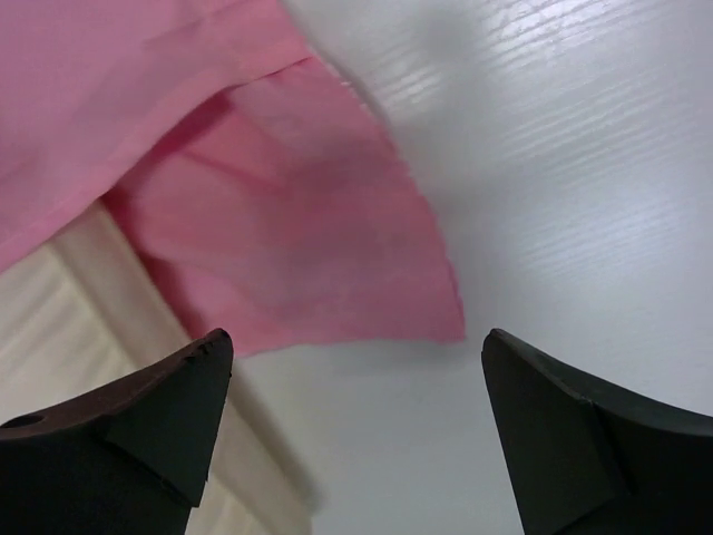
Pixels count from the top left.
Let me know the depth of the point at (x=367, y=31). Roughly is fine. It's roughly 17 centimeters from the lens.
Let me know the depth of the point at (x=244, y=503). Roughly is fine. It's roughly 24 centimeters from the lens.
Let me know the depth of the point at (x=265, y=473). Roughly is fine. It's roughly 27 centimeters from the lens.
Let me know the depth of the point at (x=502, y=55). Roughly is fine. It's roughly 17 centimeters from the lens.
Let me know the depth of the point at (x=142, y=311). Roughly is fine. It's roughly 21 centimeters from the lens.
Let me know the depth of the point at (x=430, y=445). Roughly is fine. It's roughly 26 centimeters from the lens.
